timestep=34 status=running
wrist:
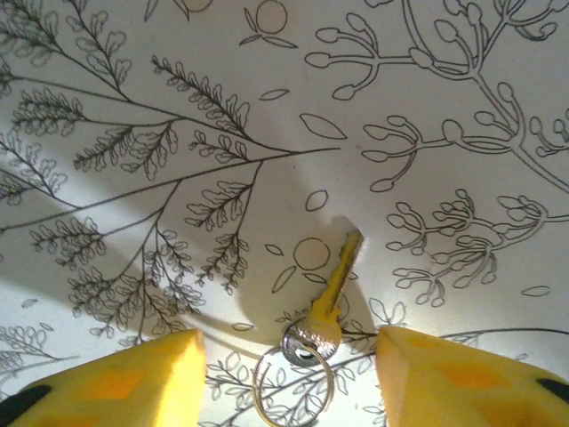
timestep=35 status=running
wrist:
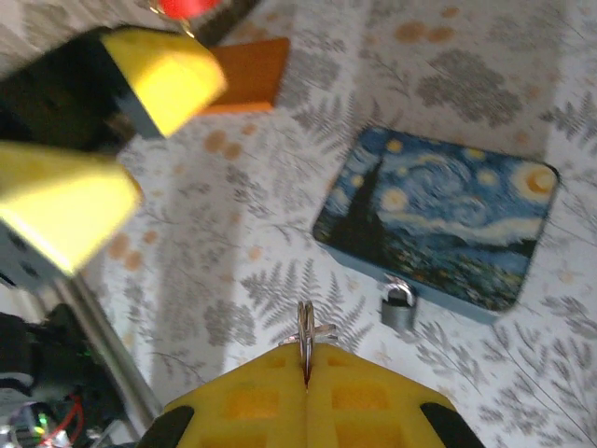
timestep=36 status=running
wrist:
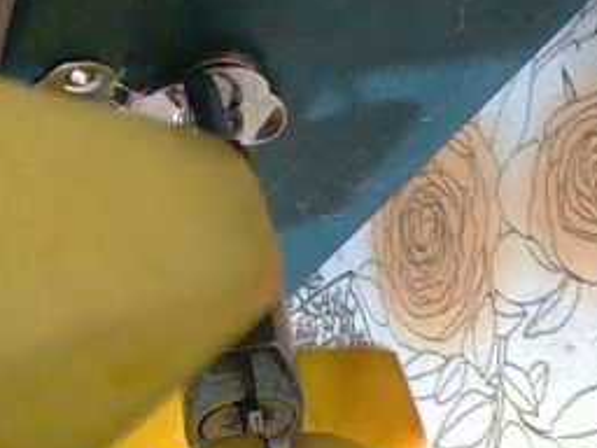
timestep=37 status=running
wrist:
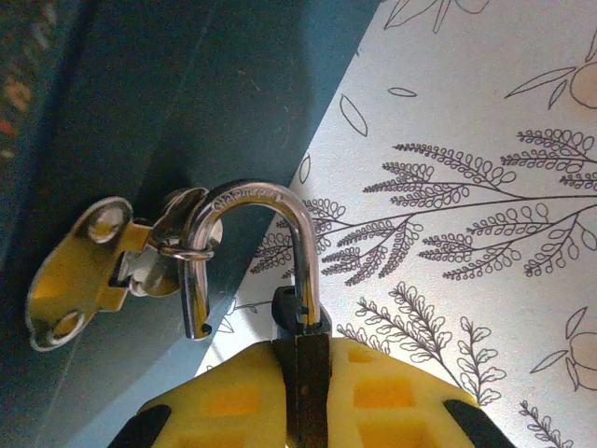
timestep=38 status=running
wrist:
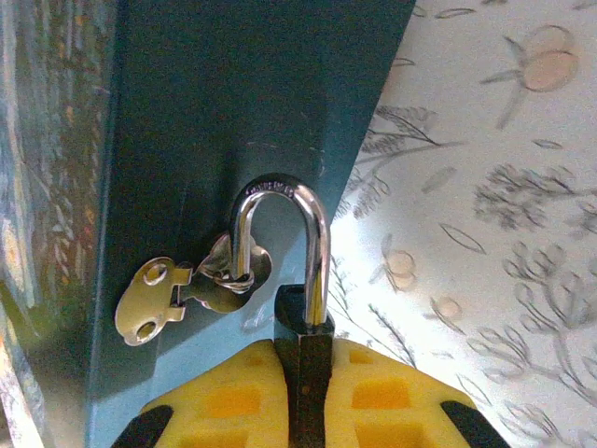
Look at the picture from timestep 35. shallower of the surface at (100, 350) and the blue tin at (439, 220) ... blue tin at (439, 220)
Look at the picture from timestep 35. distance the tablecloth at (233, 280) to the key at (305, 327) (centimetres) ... 35
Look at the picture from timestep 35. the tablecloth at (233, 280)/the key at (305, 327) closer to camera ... key
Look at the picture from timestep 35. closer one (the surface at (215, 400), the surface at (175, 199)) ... surface at (215, 400)
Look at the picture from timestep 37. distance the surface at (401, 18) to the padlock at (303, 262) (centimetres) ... 7
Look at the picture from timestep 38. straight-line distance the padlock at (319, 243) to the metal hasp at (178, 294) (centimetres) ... 4
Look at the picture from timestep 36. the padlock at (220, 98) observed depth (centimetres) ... 12
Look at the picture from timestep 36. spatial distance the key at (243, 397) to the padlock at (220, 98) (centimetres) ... 4
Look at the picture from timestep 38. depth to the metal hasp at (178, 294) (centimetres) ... 9
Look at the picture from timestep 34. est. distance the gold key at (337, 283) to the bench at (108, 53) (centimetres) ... 8
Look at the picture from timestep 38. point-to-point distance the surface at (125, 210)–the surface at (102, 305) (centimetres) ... 2
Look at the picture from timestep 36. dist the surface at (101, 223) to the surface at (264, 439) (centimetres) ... 3
